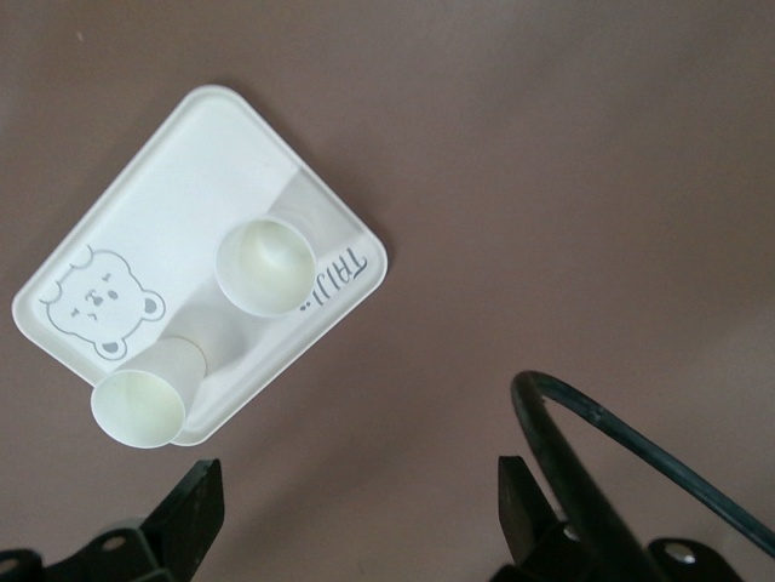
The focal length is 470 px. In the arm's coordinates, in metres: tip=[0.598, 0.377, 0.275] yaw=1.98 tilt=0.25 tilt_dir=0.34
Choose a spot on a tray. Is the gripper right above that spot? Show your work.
Tray: at (127, 281)
Where the gripper would land: (379, 250)
Error right in the picture: about -0.235 m
Error up in the picture: about -0.028 m
Picture right, in the arm's axes = (cos(yaw), sin(yaw)) = (cos(1.98), sin(1.98)) = (-0.398, 0.917)
Picture up, in the arm's axes = (-sin(yaw), cos(yaw)) = (-0.917, -0.398)
Move = error right * picture right + error up * picture up = -0.235 * (-0.398, 0.917) + (-0.028) * (-0.917, -0.398) = (0.119, -0.204) m
Target = tip + move = (0.598, 0.377) + (0.119, -0.204) = (0.717, 0.173) m
Distance to move = sqrt(0.119^2 + (-0.204)^2) = 0.236 m
Lined up (within 0.02 m)? 0.236 >= 0.02, so no
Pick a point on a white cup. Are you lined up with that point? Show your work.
White cup: at (141, 403)
Where the gripper would land: (379, 250)
Error right in the picture: about -0.215 m
Error up in the picture: about -0.124 m
Picture right, in the arm's axes = (cos(yaw), sin(yaw)) = (cos(1.98), sin(1.98)) = (-0.398, 0.917)
Picture up, in the arm's axes = (-sin(yaw), cos(yaw)) = (-0.917, -0.398)
Move = error right * picture right + error up * picture up = -0.215 * (-0.398, 0.917) + (-0.124) * (-0.917, -0.398) = (0.199, -0.148) m
Target = tip + move = (0.598, 0.377) + (0.199, -0.148) = (0.797, 0.229) m
Distance to move = sqrt(0.199^2 + (-0.148)^2) = 0.248 m
Lined up (within 0.02 m)? 0.248 >= 0.02, so no
